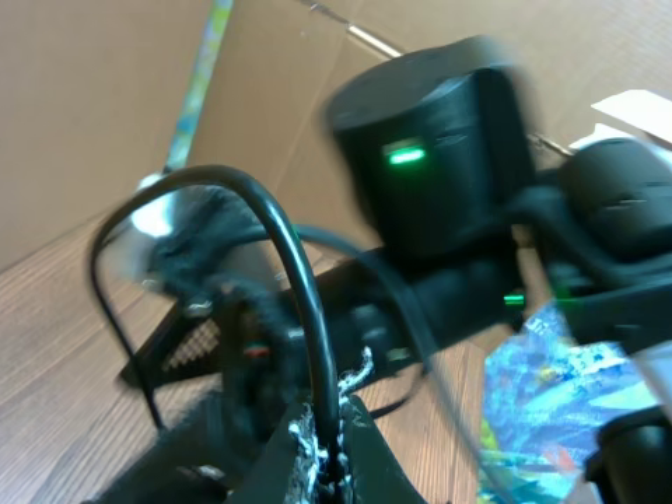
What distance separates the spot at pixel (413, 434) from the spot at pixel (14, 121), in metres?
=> about 0.736 m
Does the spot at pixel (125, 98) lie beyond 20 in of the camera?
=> yes
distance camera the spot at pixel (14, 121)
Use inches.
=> about 21.4 in
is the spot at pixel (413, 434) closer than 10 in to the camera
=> no
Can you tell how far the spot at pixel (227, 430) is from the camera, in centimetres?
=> about 16.6 cm
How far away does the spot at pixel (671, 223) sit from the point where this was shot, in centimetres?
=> about 15.7 cm
